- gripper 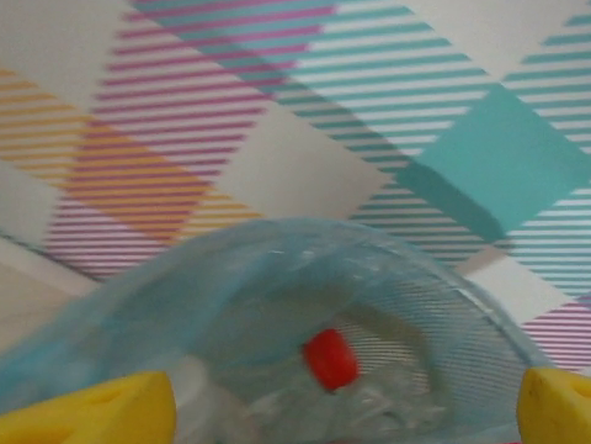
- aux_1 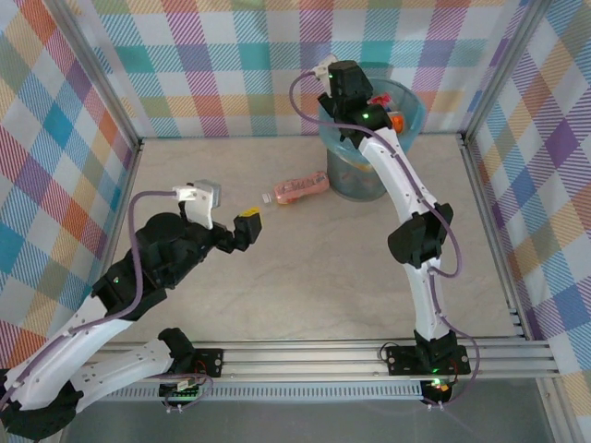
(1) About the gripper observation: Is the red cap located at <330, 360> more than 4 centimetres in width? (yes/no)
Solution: No.
